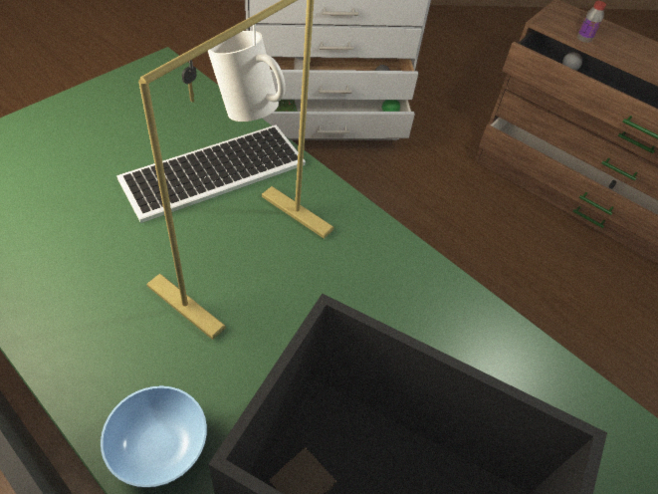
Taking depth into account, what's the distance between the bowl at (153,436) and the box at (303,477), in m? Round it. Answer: 0.23 metres
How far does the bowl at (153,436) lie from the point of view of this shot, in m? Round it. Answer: 0.87 metres
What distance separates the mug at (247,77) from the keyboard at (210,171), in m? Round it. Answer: 0.43 metres
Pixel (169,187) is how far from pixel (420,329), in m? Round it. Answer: 0.55 metres
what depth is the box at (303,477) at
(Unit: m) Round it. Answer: 0.83 metres
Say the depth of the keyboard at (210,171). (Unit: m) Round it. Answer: 1.20 metres
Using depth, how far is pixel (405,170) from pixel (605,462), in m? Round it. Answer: 1.44 metres
